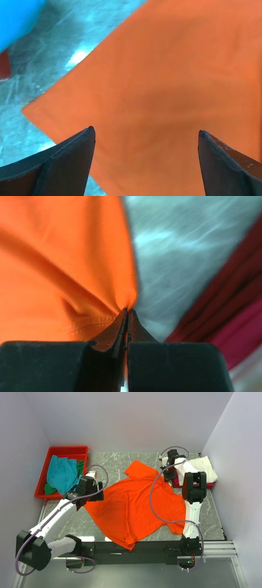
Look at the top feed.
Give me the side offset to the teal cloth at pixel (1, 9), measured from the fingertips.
9.9 centimetres left.
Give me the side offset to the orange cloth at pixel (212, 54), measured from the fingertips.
7.6 centimetres right.
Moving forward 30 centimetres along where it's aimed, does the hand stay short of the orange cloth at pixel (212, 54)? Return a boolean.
False
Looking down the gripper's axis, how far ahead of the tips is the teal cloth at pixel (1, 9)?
Approx. 6.4 centimetres.
